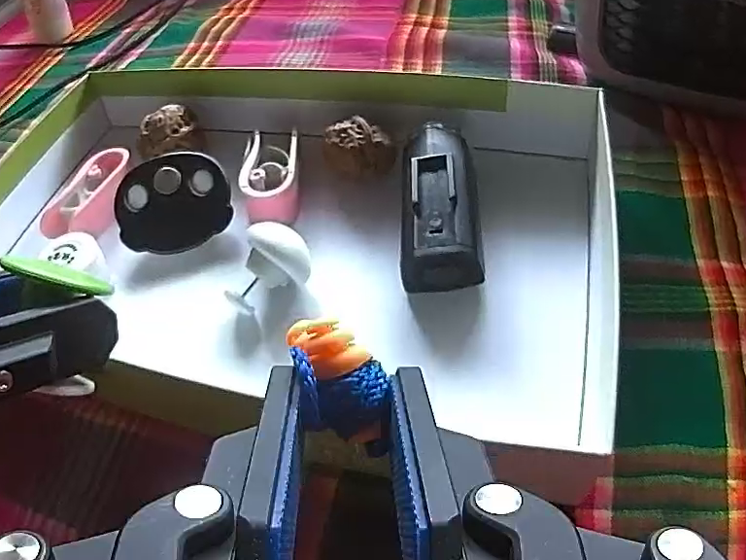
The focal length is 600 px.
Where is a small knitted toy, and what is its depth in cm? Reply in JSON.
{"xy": [345, 388], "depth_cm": 11.2}
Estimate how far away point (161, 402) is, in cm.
16.0
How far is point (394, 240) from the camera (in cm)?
21.5
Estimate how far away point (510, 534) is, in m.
0.071
